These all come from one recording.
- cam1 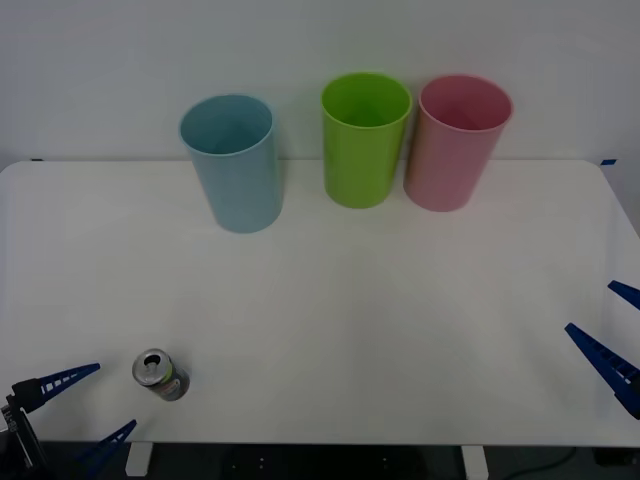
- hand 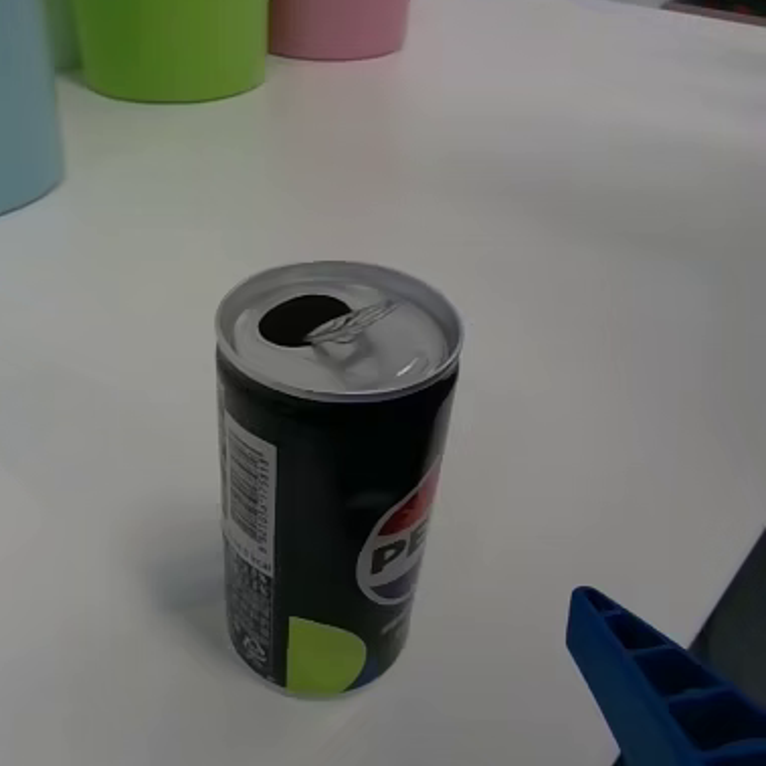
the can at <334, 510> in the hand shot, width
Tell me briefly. Maybe 49 mm.
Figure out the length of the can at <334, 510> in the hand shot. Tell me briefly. 114 mm, roughly.
